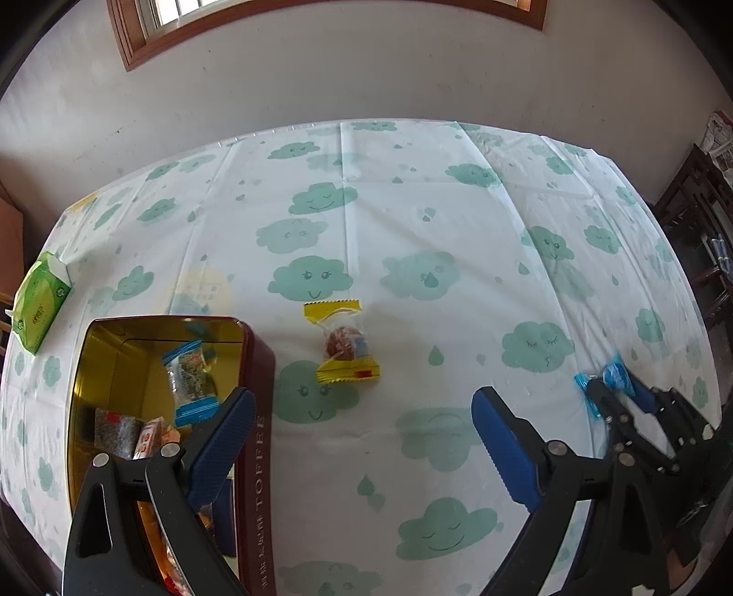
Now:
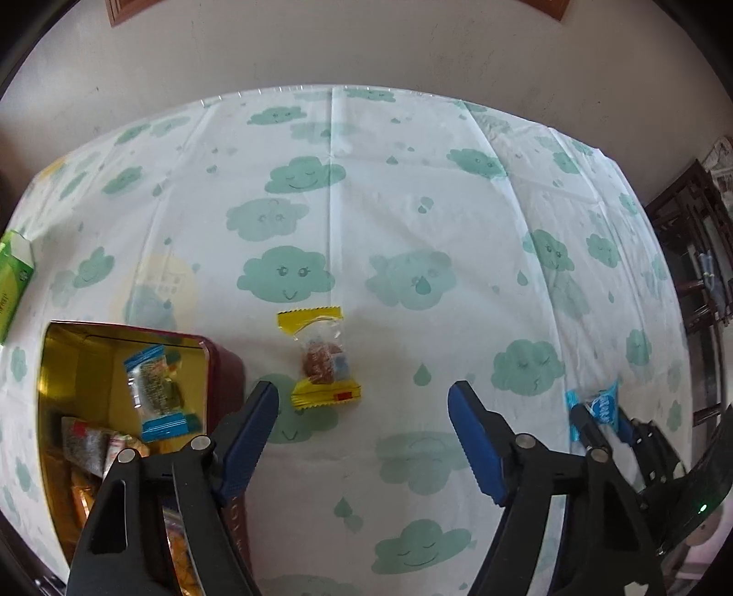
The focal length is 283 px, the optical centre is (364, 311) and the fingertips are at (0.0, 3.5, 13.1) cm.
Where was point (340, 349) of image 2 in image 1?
[359, 332]
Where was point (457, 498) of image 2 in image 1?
[480, 475]
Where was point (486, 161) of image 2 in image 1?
[482, 172]
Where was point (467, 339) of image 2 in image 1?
[475, 323]
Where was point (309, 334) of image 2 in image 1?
[331, 323]
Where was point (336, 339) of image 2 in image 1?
[356, 326]
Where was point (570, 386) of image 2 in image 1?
[582, 363]
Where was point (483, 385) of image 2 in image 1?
[494, 365]
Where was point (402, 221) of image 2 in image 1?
[410, 229]
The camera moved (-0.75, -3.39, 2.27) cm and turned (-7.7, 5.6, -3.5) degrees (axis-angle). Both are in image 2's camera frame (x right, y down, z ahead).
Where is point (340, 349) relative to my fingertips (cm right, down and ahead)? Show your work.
Match in image 1: (359, 332)
Lens distortion: small
Corrected for the turn = (359, 332) rotated by (7.7, -5.6, 3.5) degrees = (331, 293)
Parallax in y = 293 - 349 = -56 px
Pixels from centre = 293 - 311 = -18 px
Depth = (focal length * move down - pixels from centre * move ahead) / parallax = (283 * (-3.39) - (-18) * 2.27) / (-56) = (-959.37 - (-40.86)) / (-56) = -918.51 / (-56) = 16.4 cm
Right of the camera = (x - centre x) * depth / focal length = (340 - 364) * 16.4 / 283 = -1.4 cm
Down from the camera = (y - centre y) * depth / focal length = (349 - 311) * 16.4 / 283 = 2.2 cm
Offset = (right, down, depth) - fingertips = (-1.4, 2.2, 16.4) - (0.0, 3.5, 13.1) = (-1.4, -1.3, 3.3) cm
If I closed now, would that point be between the fingertips? no
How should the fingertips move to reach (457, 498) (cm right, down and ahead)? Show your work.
Match in image 1: (480, 475)
Lens distortion: too large to triangulate
Depth ~ 15.1 cm
Right of the camera ~ 6.2 cm
Down from the camera ~ 12.4 cm
Offset = (right, down, depth) - fingertips = (6.2, 12.4, 15.1) - (0.0, 3.5, 13.1) = (6.2, 8.9, 2.0) cm
If I closed now, would that point be between the fingertips? no
